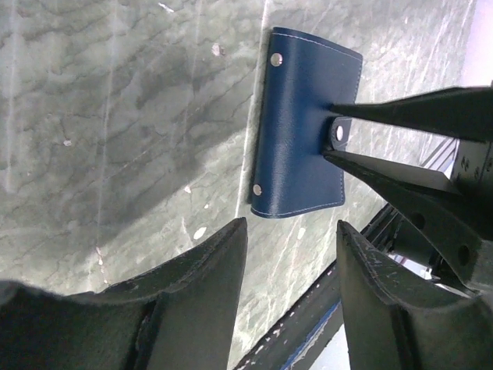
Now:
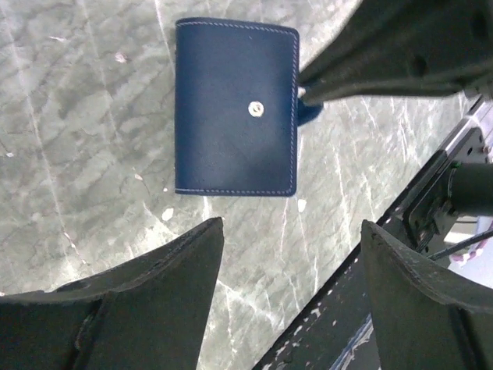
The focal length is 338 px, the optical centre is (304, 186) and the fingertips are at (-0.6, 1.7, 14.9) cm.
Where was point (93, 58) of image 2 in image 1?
[191, 42]
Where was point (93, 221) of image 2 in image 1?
[129, 235]
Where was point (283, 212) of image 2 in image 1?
[286, 239]
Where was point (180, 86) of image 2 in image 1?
[267, 104]
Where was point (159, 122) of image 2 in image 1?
[225, 132]
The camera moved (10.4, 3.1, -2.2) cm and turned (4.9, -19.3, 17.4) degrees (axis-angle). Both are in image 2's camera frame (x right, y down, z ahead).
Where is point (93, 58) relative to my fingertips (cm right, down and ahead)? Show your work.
Match in image 1: (191, 42)
Lens distortion: small
Corrected for the turn = (191, 42) rotated by (-4.9, 19.3, -17.4) degrees = (279, 103)
Shift in x = 279 - 93 = 186 px
Pixels from centre = 279 - 304 = -25 px
Depth = (focal length · move right - pixels from centre · move ahead) / shift = (338 · 10.4 - (-25) · (-2.2)) / 186 = (3515.2 - 55) / 186 = 3460.2 / 186 = 18.6 cm
Right of the camera ≈ -11.8 cm
Down from the camera ≈ -7.1 cm
Offset = (right, down, depth) - fingertips = (-11.8, -7.1, 18.6) - (-0.6, 1.7, 14.9) = (-11.2, -8.8, 3.7) cm
Between the fingers? no
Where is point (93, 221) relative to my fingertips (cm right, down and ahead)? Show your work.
Match in image 1: (129, 235)
Lens distortion: small
Corrected for the turn = (129, 235) rotated by (-4.9, 19.3, -17.4) degrees = (277, 289)
Shift in x = 277 - 93 = 184 px
Pixels from centre = 277 - 304 = -27 px
Depth = (focal length · move right - pixels from centre · move ahead) / shift = (338 · 10.4 - (-27) · (-2.2)) / 184 = (3515.2 - 59.4) / 184 = 3455.8 / 184 = 18.8 cm
Right of the camera ≈ -11.9 cm
Down from the camera ≈ 2.0 cm
Offset = (right, down, depth) - fingertips = (-11.9, 2.0, 18.8) - (-0.6, 1.7, 14.9) = (-11.3, 0.3, 3.9) cm
Between the fingers? no
